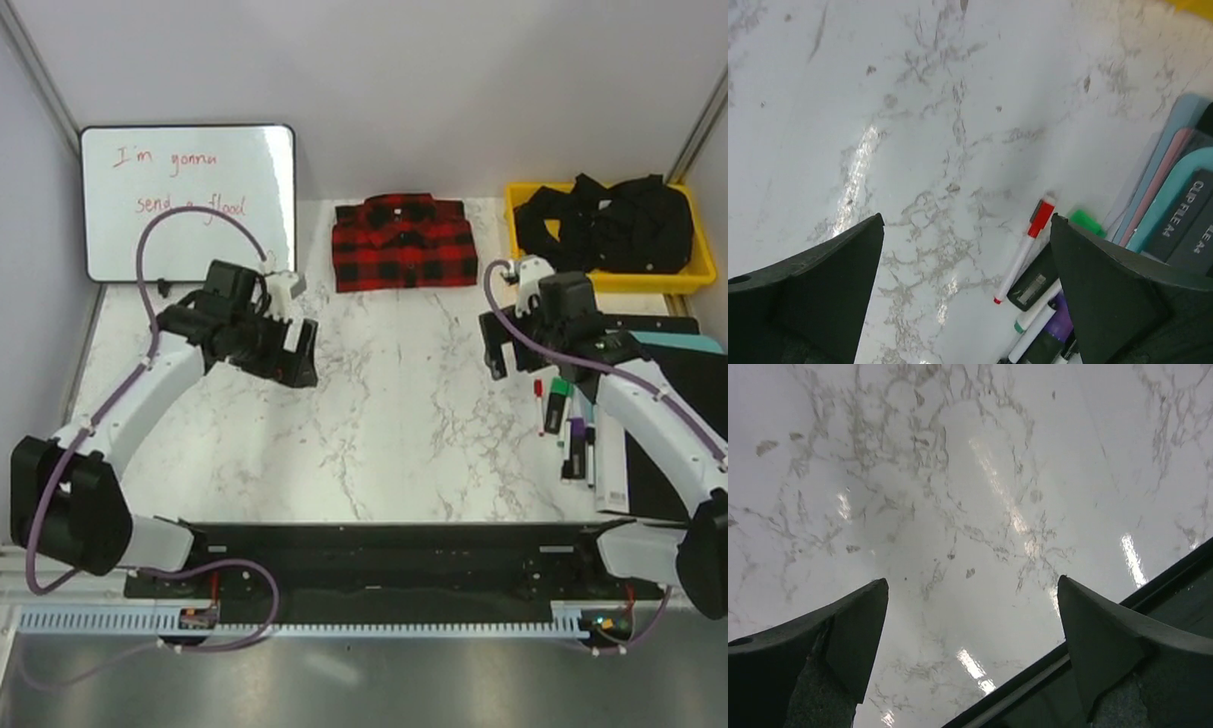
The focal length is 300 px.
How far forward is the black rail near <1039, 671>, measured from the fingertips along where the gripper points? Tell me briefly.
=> Roughly 2.6 centimetres ahead of the tips.
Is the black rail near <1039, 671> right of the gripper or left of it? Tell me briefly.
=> Right, judging by the image.
